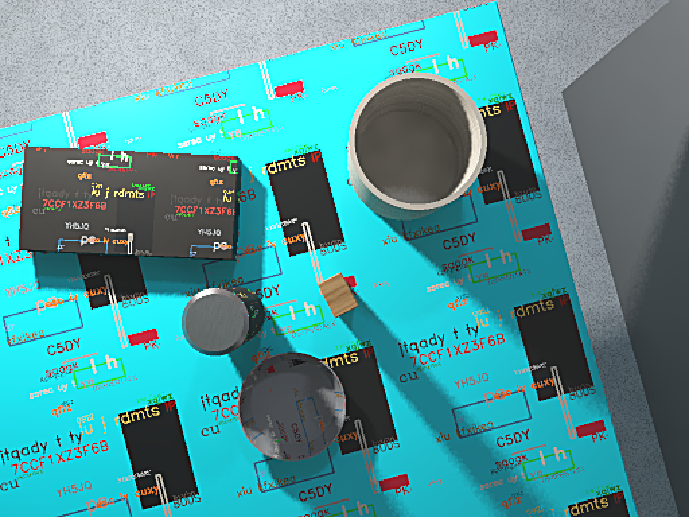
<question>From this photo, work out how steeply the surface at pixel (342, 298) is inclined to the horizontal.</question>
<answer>approximately 0 degrees</answer>
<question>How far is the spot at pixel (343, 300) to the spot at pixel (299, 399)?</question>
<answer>approximately 15.9 cm</answer>
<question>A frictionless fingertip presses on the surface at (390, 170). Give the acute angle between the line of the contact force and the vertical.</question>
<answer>approximately 0 degrees</answer>
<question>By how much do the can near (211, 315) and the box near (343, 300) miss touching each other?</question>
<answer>approximately 5.8 cm</answer>
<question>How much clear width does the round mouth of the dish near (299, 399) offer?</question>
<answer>approximately 9.8 cm</answer>
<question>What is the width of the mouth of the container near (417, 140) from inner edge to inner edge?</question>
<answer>approximately 10.3 cm</answer>
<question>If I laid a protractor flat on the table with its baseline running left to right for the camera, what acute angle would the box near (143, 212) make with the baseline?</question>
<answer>approximately 3 degrees</answer>
